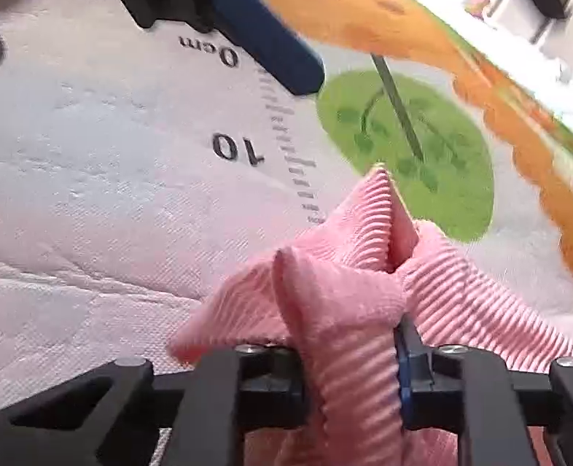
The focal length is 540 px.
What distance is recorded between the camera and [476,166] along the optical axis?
15.24 inches

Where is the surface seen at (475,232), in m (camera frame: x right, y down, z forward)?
(0.122, 0.000, 0.340)

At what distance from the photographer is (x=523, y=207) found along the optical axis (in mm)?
376

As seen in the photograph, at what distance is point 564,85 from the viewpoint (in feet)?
3.79

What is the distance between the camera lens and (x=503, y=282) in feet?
1.02

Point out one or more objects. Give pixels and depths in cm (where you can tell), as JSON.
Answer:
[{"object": "pink ribbed garment", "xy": [363, 285]}, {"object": "printed play mat", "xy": [50, 168], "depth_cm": 21.9}, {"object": "green leaf", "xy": [413, 148], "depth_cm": 37.5}]

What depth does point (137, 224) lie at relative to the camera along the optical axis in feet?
0.72

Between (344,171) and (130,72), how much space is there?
14.0cm

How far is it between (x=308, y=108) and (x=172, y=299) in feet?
0.66

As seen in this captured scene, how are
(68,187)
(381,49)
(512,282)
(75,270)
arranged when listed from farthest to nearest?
(381,49)
(512,282)
(68,187)
(75,270)

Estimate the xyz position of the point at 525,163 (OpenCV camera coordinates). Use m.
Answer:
(0.193, -0.055, 0.412)

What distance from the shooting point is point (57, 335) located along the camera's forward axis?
0.17 metres

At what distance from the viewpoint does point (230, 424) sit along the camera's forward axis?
74mm

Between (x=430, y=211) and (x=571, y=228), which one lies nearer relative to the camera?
(x=430, y=211)

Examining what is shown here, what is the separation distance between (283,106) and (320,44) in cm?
9.9

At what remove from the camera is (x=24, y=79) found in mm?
252

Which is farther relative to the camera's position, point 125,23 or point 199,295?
point 125,23
